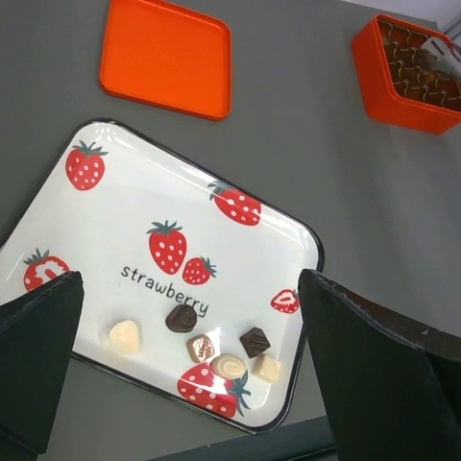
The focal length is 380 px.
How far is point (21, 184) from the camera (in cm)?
41.1
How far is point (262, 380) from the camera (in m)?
0.42
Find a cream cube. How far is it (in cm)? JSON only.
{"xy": [266, 367], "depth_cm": 42.0}
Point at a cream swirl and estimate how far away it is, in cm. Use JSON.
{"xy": [228, 365], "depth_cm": 40.6}
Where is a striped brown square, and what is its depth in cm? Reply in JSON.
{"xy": [201, 347], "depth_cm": 40.8}
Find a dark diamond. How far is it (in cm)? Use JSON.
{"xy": [254, 340], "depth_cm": 42.4}
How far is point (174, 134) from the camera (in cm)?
49.7
